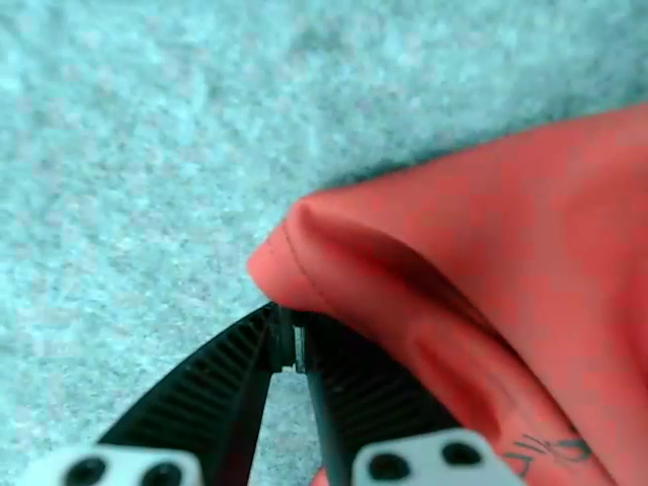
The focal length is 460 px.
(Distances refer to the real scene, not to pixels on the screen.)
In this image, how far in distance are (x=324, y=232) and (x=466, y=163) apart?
33 mm

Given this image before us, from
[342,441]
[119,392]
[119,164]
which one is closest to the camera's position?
[342,441]

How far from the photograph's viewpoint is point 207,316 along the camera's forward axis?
0.12 meters

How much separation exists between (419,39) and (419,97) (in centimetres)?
1.0

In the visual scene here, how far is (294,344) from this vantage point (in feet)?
0.40

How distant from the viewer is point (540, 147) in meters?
0.09

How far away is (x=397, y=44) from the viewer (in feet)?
0.28

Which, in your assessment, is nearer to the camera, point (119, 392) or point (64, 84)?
point (64, 84)

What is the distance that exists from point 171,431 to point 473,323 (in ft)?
0.24

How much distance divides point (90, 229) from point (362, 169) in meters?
0.07

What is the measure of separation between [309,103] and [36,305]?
94mm

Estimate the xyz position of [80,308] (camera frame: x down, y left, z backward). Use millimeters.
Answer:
(19, 63, -125)

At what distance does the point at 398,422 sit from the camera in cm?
8.5

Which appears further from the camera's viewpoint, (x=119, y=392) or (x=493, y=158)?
(x=119, y=392)

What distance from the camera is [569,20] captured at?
0.267 feet

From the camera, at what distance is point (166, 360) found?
0.442 ft

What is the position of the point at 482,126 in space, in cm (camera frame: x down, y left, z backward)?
(-2.2, -3.4, -9.2)

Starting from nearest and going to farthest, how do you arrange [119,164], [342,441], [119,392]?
1. [342,441]
2. [119,164]
3. [119,392]

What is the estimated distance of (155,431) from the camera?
83mm

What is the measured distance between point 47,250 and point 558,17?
0.12 m

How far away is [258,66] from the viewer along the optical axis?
0.09 metres

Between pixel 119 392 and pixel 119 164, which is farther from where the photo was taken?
pixel 119 392

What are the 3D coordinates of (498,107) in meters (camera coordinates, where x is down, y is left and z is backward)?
(-0.025, -0.036, -0.090)
